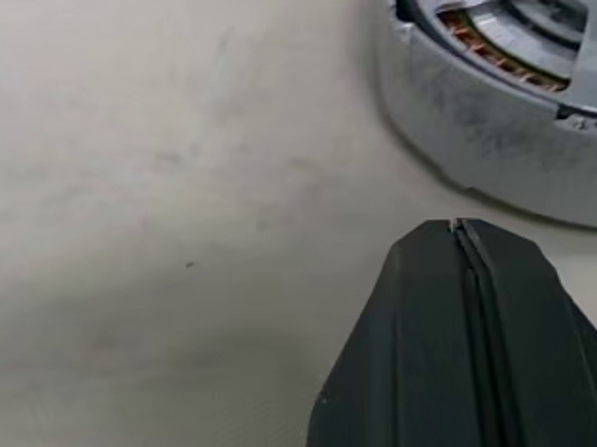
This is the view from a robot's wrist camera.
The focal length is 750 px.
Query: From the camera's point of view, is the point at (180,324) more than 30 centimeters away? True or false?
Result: false
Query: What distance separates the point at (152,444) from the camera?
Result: 10.9 centimeters
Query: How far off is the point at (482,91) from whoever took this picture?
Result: 12.0 centimeters
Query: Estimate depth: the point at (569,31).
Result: 12.9 centimeters
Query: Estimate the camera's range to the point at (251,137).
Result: 14.8 centimeters
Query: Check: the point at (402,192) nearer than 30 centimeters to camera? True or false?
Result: true
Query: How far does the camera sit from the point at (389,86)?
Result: 14.3 centimeters
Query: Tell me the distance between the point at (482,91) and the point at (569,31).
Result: 2.5 centimeters
